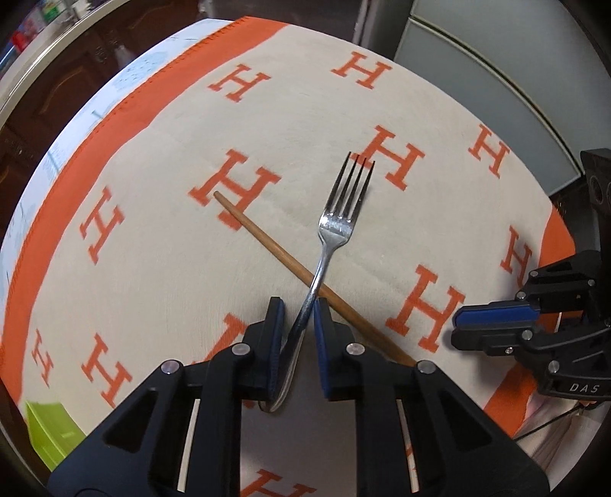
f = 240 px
### Report the depth difference of point (216, 236) with respect to point (220, 400). Measure in meters. Leave out the unit.
0.083

### Report the depth difference of point (312, 93) with respect to point (206, 335). Measure in meters. Leave out the unit.
0.051

### Report the depth difference of point (444, 172) with respect to point (218, 242). Measure in meters. Leave out the unit.
0.021

